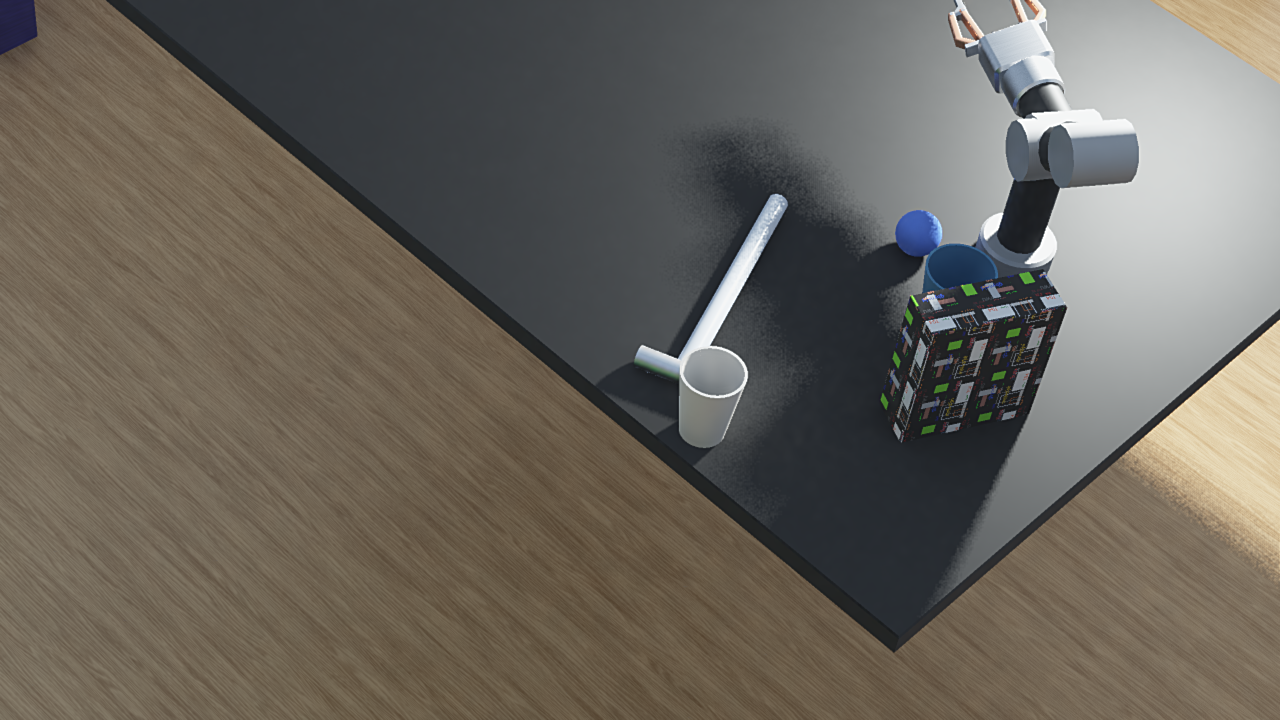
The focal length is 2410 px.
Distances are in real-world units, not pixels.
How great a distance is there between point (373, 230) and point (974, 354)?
1.68m

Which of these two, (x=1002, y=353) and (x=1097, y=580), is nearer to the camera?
(x=1002, y=353)

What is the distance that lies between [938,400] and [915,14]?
0.75 metres

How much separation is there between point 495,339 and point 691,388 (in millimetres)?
1380

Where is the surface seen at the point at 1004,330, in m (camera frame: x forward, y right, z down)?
(2.650, 0.401, -0.032)

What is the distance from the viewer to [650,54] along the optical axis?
3140mm

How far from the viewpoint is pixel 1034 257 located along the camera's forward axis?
2.92 metres

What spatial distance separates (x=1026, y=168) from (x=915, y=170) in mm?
273

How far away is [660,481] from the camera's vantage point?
3819mm

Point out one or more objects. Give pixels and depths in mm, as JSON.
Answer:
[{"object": "ball", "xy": [918, 233], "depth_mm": 2907}, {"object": "hammer", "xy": [721, 296], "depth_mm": 2832}]

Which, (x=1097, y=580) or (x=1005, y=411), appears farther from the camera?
(x=1097, y=580)

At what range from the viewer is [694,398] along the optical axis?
263.9 centimetres

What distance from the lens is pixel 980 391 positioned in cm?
272.4

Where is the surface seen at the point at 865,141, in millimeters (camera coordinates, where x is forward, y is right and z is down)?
(3076, 288, -279)

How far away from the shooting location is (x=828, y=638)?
365.3 cm

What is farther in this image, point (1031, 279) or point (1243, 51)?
point (1243, 51)

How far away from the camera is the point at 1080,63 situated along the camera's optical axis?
3.23 meters

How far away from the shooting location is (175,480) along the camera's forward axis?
3713 mm
